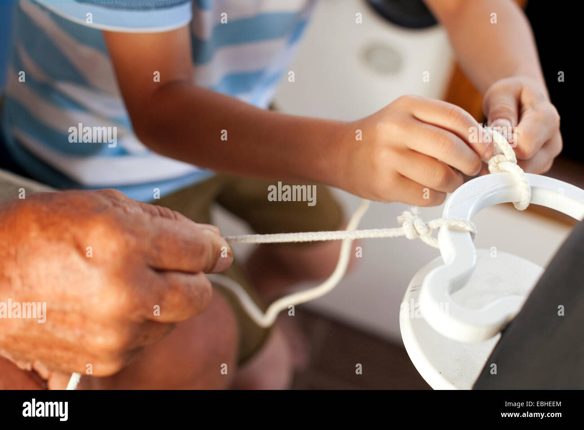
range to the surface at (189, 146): 22.6 inches
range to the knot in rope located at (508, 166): 19.3 inches
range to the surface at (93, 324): 18.4 inches
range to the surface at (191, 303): 19.0 inches
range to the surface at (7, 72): 28.6 inches
